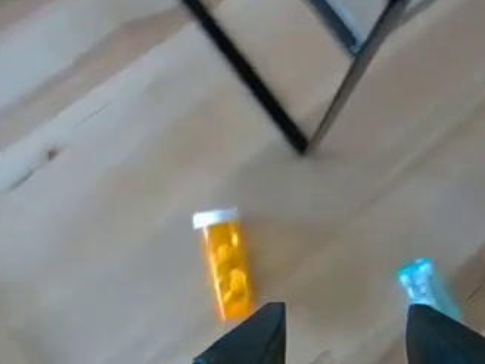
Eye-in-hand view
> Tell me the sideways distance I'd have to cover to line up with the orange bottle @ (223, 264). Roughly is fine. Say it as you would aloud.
Left six centimetres
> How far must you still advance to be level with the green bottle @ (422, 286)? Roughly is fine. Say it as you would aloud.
Eighteen centimetres
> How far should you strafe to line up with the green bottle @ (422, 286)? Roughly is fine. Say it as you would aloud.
Right six centimetres
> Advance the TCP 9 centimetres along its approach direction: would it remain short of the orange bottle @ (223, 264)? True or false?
True
